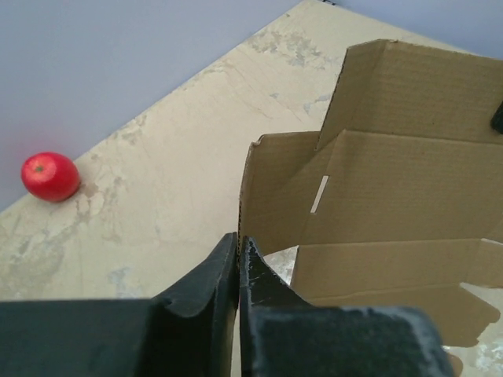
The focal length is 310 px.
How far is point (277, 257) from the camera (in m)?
0.420
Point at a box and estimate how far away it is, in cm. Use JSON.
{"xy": [387, 196], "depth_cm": 19.8}
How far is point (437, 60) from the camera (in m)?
0.147
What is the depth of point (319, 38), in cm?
67.9
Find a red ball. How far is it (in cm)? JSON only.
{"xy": [49, 174], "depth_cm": 45.9}
